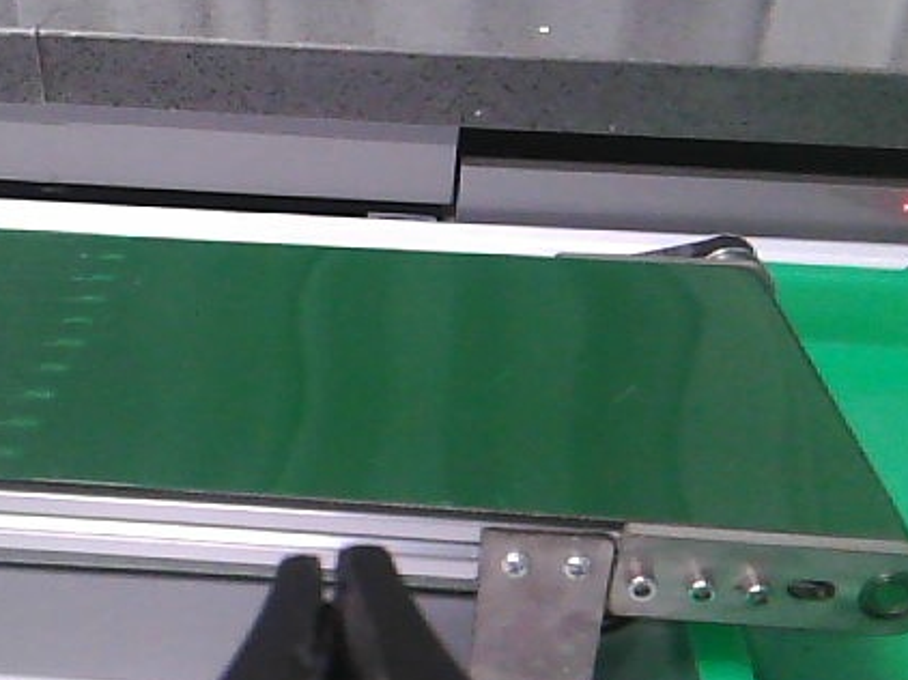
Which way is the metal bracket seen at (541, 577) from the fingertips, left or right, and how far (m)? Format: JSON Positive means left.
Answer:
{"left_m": -0.052}
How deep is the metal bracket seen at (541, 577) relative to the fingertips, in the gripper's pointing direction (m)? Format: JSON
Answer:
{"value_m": 0.139}
